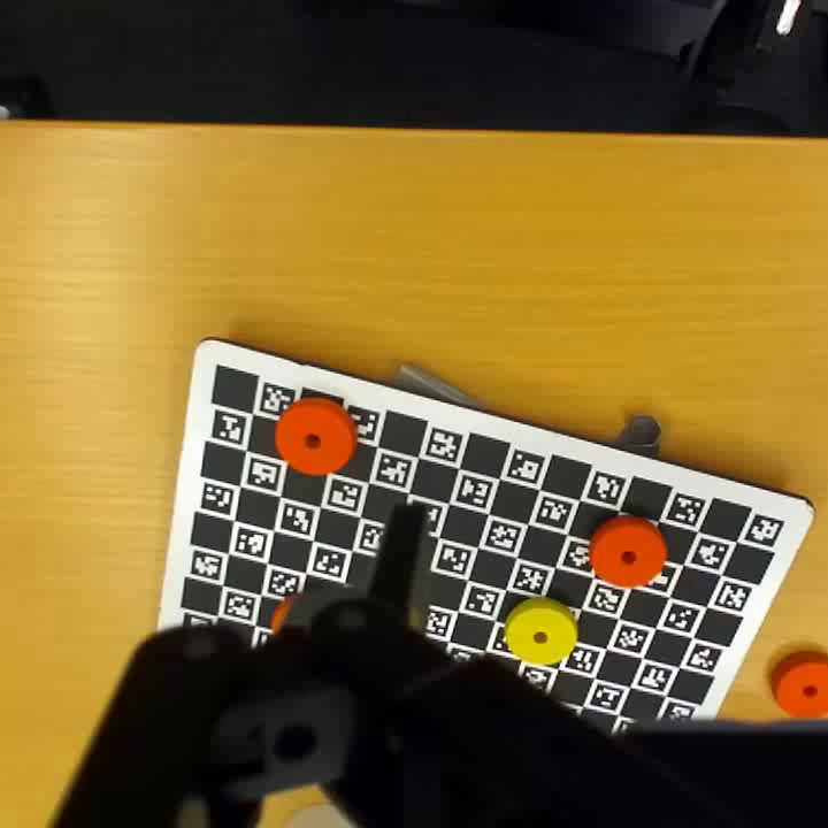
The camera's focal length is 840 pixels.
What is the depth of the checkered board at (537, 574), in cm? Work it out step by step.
True span ~ 29.8 cm
Endpoints: (178, 480), (754, 632)
Span in pixels = sqrt((754 - 178)**2 + (632 - 480)**2) = 596 px
Depth = focal length * true span / span in pixels = 840 * 29.8 / 596 = 42.0 cm
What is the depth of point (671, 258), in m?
0.384
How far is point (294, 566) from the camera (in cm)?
42.7
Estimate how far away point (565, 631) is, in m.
0.424
